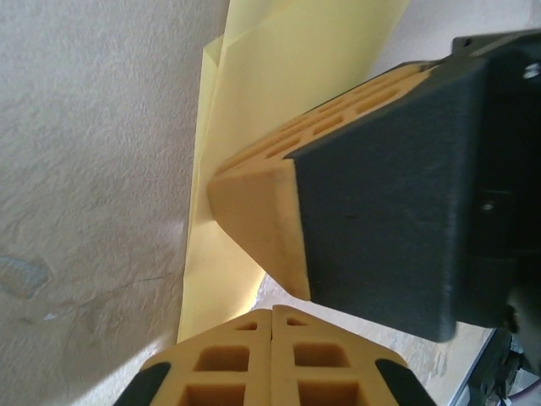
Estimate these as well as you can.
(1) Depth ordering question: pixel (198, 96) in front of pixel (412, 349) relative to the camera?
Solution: yes
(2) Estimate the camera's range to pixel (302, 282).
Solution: 7.7 centimeters
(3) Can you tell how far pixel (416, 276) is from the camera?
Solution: 6.8 centimeters
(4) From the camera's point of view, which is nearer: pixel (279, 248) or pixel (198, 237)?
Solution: pixel (279, 248)
